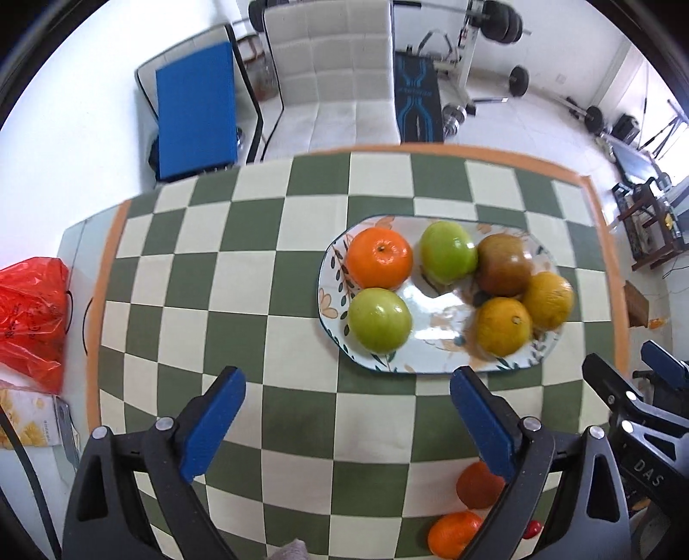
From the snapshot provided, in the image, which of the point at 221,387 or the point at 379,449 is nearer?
the point at 221,387

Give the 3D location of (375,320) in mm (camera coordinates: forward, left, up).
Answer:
(207, -23, -22)

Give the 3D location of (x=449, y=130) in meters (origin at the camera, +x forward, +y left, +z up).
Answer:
(1.125, -0.544, 0.851)

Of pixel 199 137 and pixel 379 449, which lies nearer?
pixel 379 449

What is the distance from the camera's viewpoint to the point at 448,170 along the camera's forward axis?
0.307m

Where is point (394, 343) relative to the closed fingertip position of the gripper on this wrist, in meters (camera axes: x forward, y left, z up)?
(0.084, -0.040, -0.008)

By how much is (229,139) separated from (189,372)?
2.301ft

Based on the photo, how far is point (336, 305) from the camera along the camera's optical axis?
257 mm

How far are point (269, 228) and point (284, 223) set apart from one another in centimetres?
2.0

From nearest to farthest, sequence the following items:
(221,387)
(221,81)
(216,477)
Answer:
1. (221,387)
2. (216,477)
3. (221,81)

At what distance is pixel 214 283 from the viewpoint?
0.961 feet

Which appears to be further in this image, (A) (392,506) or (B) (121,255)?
(B) (121,255)

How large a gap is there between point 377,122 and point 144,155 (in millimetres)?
856

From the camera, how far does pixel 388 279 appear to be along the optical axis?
9.00 inches

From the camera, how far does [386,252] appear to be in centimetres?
22.5

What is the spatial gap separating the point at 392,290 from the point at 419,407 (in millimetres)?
122

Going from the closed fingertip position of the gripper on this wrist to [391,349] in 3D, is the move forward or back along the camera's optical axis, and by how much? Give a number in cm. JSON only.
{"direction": "forward", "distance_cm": 8.9}

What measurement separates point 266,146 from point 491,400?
0.877 metres

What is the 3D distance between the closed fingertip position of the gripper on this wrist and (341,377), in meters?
0.136

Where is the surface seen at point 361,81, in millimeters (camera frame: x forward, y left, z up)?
(679, -52, 710)

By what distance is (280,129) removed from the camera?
0.742 meters

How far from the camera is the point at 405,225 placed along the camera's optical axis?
267 mm

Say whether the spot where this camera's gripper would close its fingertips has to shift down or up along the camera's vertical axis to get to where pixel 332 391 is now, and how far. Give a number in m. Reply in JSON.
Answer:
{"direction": "down", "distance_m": 0.065}

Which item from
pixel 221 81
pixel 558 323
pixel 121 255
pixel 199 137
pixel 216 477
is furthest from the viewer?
pixel 199 137

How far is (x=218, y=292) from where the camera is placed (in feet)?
0.950

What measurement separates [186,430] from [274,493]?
0.247m

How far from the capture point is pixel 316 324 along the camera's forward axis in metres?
0.272
